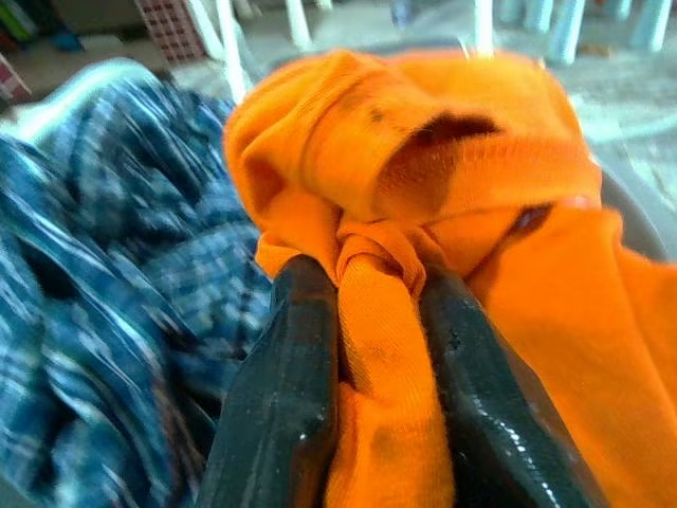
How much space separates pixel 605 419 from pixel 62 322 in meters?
0.164

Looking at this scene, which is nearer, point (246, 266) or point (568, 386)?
point (568, 386)

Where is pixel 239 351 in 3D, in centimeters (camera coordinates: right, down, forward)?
(-3.9, 3.7, 16.5)

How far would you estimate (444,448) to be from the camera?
2.28 inches

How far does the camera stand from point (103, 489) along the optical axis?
0.135 meters

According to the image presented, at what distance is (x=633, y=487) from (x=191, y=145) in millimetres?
300

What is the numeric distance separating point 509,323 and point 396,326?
1.43 inches

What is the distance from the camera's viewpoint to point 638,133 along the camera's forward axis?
1095 millimetres

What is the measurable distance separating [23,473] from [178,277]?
0.274 feet

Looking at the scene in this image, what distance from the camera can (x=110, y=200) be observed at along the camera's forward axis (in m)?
0.205

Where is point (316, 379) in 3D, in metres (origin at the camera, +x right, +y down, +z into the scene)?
(-0.003, 0.017, 0.058)

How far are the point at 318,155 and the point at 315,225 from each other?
16 mm

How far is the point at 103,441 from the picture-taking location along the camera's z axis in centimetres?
13.8

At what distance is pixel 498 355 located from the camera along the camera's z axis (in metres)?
0.061

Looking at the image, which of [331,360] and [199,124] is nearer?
[331,360]

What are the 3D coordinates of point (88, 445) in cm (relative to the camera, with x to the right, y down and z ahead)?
(-8.3, 6.2, 14.0)

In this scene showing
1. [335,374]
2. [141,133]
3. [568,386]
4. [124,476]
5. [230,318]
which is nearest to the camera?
[335,374]

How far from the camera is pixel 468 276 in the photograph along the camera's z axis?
0.098m

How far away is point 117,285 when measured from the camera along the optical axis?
154mm

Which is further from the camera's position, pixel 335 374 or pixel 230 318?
pixel 230 318

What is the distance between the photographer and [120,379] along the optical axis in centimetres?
14.2

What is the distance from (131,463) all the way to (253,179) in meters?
0.107

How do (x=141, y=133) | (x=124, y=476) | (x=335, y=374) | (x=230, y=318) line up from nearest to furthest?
(x=335, y=374) → (x=124, y=476) → (x=230, y=318) → (x=141, y=133)
